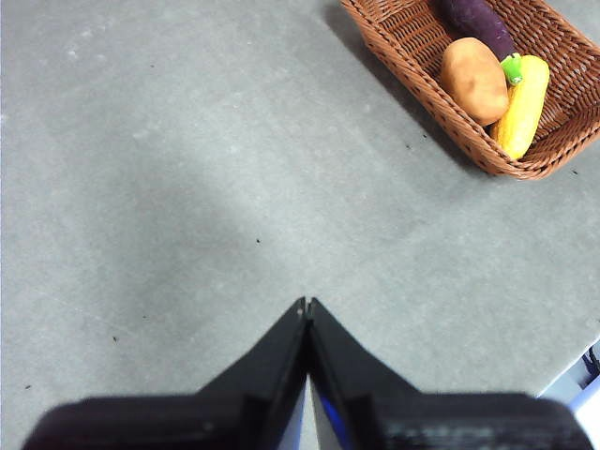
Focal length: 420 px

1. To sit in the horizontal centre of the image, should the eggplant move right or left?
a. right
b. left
b.
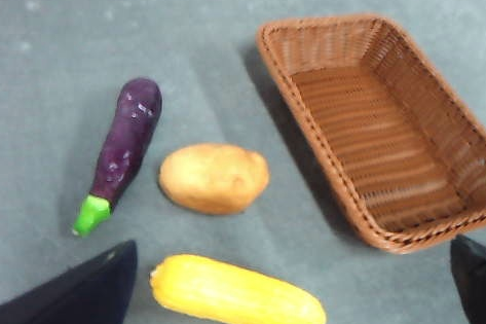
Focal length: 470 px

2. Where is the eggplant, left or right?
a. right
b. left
b.
